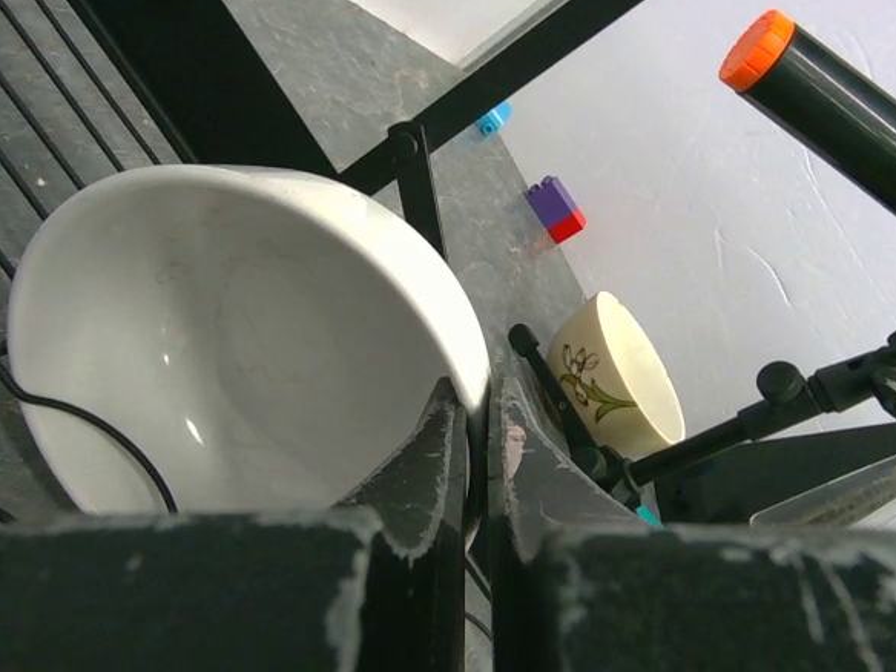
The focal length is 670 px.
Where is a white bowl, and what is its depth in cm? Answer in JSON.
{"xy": [240, 312], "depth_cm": 16.0}
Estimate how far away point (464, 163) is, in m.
0.560
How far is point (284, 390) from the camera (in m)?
0.168
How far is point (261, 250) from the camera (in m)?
0.147
